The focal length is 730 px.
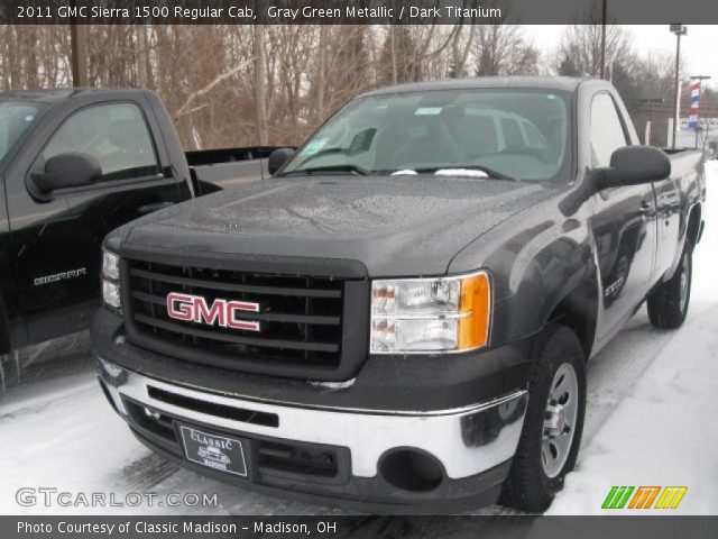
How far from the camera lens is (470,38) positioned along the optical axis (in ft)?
108

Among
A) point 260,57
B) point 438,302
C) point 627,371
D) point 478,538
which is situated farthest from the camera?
point 260,57

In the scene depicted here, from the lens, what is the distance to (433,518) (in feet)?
9.91

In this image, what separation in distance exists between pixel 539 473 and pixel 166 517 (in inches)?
59.7

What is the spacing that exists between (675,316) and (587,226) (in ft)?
9.26

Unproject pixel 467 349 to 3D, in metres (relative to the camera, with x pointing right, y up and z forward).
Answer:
(0.35, -0.26, 2.36)

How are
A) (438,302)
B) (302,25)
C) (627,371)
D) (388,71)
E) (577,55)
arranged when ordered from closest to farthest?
1. (438,302)
2. (627,371)
3. (302,25)
4. (388,71)
5. (577,55)

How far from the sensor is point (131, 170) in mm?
4922

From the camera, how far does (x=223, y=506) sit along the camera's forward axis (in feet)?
10.1

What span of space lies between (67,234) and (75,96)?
3.25 feet

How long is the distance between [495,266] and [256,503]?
1504 millimetres

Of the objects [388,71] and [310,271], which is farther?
[388,71]

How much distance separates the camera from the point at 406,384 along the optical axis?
7.51 ft

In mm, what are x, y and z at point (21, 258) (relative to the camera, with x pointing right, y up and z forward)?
(-1889, 60, 4105)

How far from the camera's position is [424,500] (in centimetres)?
239

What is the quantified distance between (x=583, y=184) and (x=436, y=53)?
92.9 ft

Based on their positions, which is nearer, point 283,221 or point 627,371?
point 283,221

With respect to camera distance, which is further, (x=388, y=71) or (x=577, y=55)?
(x=577, y=55)

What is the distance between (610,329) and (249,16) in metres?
17.6

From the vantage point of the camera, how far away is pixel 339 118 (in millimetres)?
4348

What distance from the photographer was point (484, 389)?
235cm

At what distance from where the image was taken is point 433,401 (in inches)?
89.8

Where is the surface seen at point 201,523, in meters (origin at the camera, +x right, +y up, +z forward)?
(-0.64, -1.03, 2.97)
